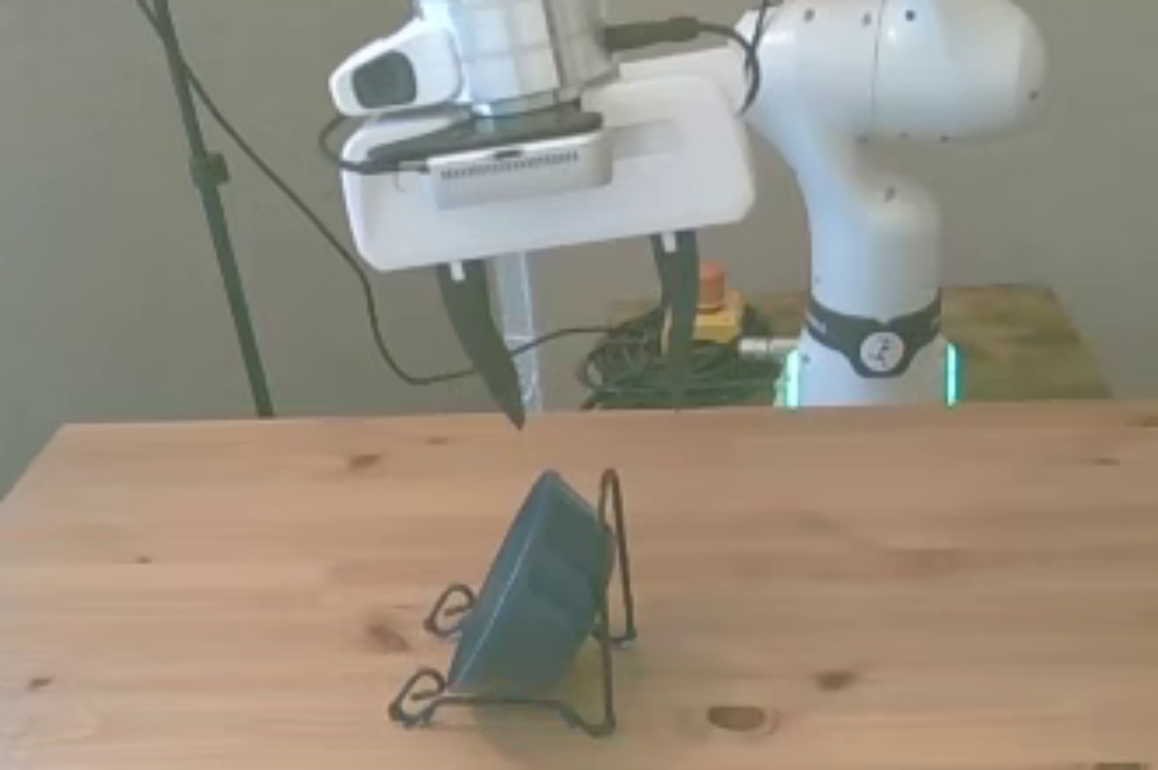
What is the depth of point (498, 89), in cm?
61.1
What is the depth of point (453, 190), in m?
0.664
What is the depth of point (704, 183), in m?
0.650
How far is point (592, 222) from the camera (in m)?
0.665
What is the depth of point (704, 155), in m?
0.644
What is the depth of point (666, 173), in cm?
65.0
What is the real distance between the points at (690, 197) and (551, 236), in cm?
7.2
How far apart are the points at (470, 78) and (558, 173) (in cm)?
6.4
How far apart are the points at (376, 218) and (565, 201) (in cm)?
9.5
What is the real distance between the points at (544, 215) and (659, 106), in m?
0.078
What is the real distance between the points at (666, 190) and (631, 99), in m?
0.045
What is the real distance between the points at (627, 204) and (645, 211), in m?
0.009
